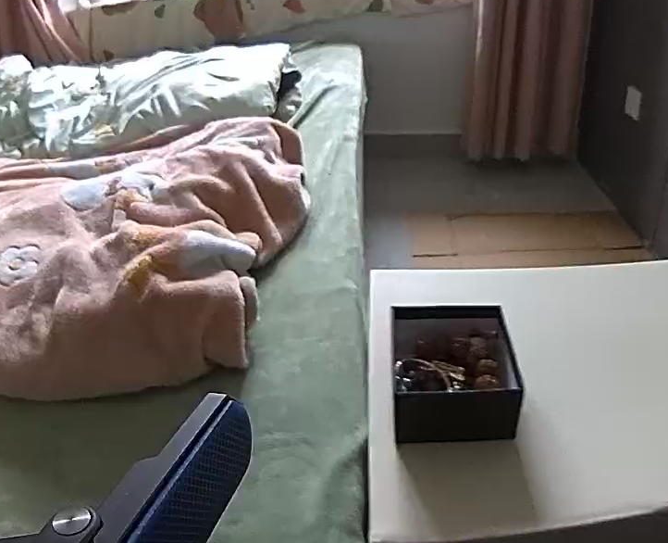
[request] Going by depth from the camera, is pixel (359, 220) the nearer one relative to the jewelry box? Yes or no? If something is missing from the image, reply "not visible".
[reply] no
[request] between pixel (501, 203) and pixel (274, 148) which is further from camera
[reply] pixel (501, 203)
